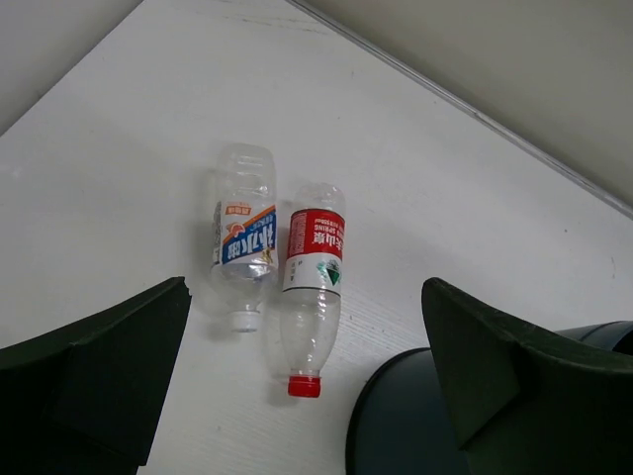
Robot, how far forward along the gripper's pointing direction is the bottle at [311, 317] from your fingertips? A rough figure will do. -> 107 millimetres.
